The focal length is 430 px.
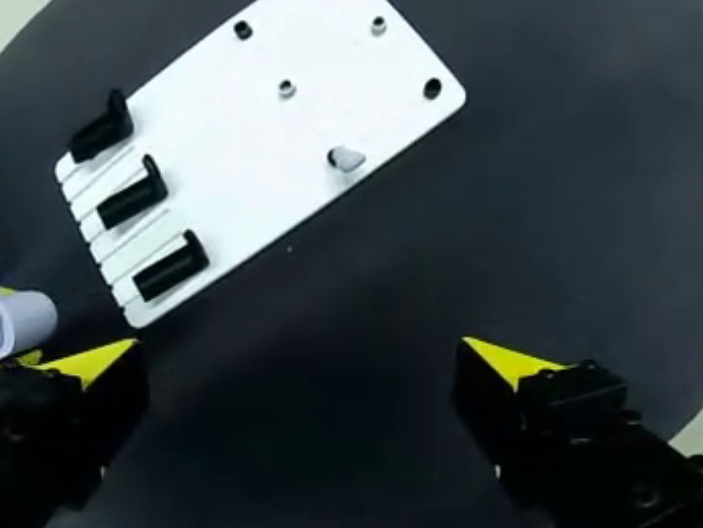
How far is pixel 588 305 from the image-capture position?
277mm

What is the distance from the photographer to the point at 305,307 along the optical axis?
0.290 meters

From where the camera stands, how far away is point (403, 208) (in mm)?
283

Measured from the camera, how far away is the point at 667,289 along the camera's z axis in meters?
0.272

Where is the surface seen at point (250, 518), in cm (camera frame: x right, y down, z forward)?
(-7.5, 21.3, 30.2)

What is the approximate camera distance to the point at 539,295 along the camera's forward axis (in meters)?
0.280

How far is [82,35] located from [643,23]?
0.503 metres

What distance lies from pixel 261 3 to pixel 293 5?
26 mm

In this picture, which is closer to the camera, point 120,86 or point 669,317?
point 669,317

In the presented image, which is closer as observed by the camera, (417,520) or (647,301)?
(647,301)

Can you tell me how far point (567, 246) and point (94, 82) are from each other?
1.306 ft

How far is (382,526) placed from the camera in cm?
29.6

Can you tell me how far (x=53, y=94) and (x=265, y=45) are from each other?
0.209m

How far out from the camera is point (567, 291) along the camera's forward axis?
0.278 m

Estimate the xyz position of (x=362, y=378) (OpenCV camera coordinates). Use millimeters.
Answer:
(8, 80, 290)

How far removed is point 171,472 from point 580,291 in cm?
34.2

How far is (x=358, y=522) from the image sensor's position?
29.7 cm

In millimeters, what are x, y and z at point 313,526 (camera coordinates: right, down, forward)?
(-25, 214, 299)

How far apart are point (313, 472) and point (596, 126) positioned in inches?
12.91

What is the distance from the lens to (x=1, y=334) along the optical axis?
4.89 inches

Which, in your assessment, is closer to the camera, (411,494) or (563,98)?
(563,98)
